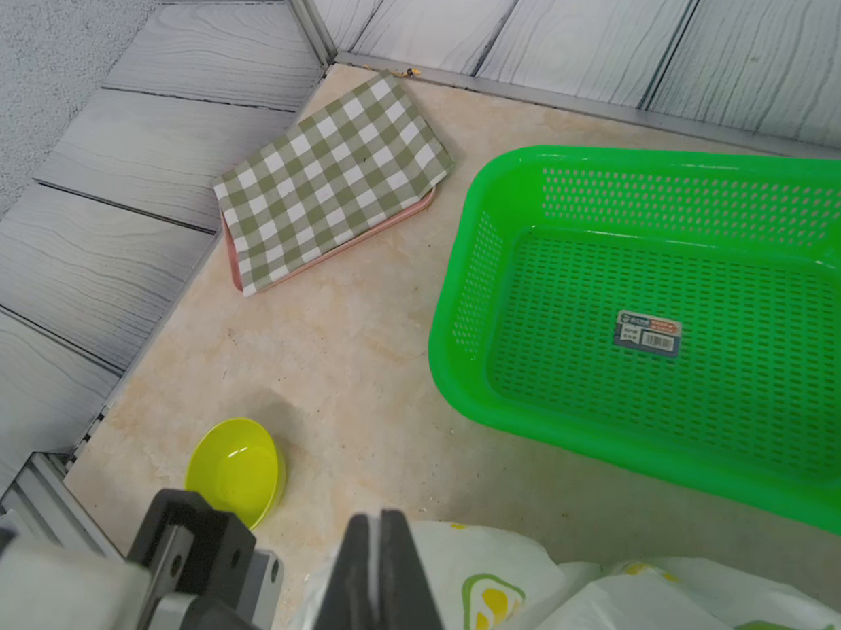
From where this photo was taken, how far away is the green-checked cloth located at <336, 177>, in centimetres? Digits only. 63.8
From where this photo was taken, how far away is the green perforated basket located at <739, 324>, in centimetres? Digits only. 41.6
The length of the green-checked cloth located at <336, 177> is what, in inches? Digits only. 12.1
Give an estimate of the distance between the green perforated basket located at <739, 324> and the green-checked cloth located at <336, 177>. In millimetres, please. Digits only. 477
